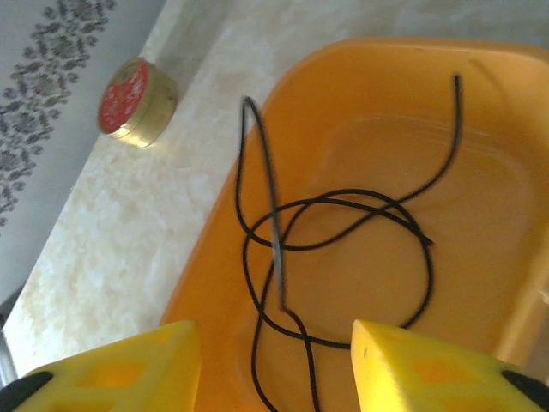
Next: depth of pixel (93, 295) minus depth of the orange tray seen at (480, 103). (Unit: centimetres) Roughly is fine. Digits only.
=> 21
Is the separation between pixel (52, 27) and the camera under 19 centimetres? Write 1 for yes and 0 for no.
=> 0
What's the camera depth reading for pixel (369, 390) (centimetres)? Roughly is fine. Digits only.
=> 8
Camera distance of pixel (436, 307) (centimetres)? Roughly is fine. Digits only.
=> 18
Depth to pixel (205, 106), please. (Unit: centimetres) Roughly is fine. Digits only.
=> 35
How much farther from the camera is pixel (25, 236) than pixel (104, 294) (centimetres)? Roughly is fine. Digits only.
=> 16
